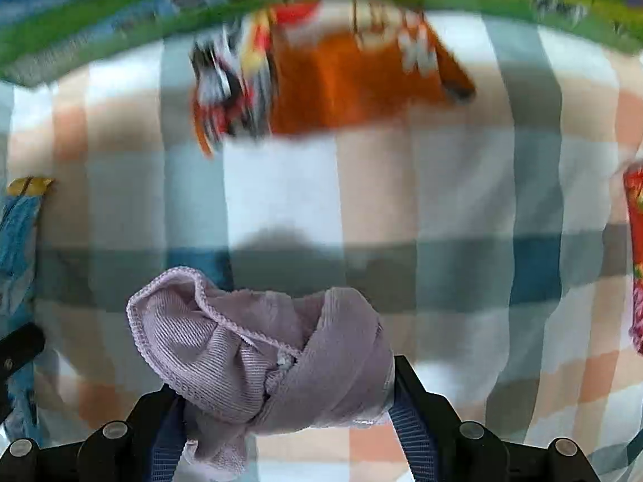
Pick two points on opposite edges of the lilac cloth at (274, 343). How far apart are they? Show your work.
Real size ≈ 6.2 cm
Edge pixels: (166, 384), (372, 307)
Size in the image = sqrt((372 - 166)^2 + (384 - 307)^2) = 220 px
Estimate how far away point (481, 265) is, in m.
0.11
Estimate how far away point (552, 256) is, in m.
0.11
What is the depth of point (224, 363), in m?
0.09
